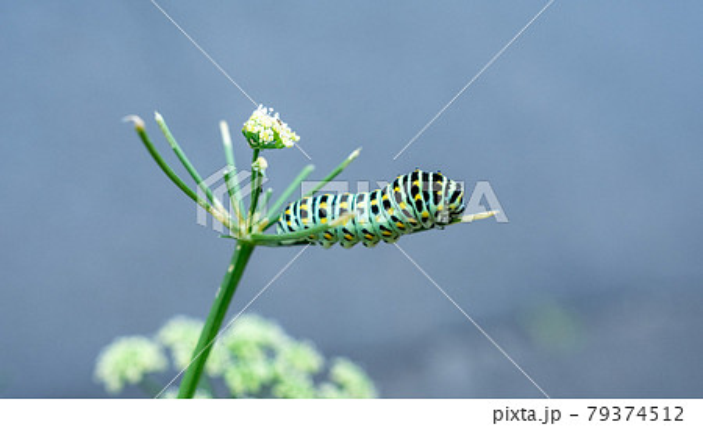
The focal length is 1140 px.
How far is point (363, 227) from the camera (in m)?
0.242
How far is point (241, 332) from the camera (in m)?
0.286
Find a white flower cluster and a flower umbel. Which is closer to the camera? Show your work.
White flower cluster: pixel (267, 130), depth ≈ 22.6 cm
Flower umbel: pixel (128, 362), depth ≈ 28.4 cm
Compare the depths: 22.6 < 28.4
Closer: white flower cluster
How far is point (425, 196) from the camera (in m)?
0.231
